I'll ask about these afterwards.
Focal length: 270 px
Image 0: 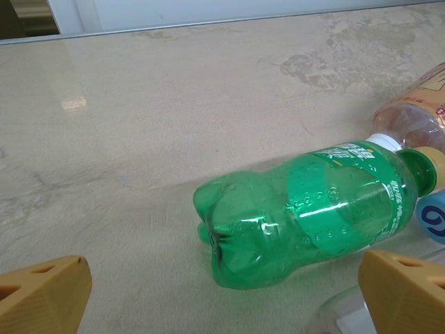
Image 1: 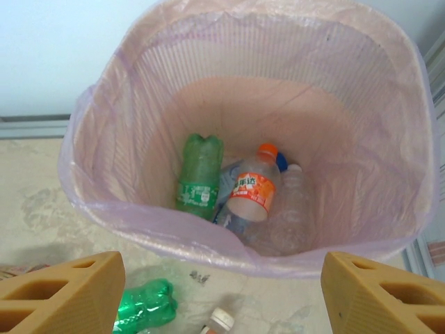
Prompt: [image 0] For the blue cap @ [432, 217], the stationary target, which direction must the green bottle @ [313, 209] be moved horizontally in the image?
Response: Right

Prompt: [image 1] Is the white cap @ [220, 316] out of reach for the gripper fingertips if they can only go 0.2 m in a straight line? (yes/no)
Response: Yes

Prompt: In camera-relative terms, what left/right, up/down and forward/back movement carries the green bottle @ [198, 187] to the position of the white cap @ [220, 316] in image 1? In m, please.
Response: Right 0.029 m, down 0.180 m, forward 0.008 m

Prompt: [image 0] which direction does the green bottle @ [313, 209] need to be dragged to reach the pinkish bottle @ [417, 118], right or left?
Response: Right

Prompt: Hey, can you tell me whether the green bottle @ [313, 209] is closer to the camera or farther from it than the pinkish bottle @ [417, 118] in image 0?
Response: Closer

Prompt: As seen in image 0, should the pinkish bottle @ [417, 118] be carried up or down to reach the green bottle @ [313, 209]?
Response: Down

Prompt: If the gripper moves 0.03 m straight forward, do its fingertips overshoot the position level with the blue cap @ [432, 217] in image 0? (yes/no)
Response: No

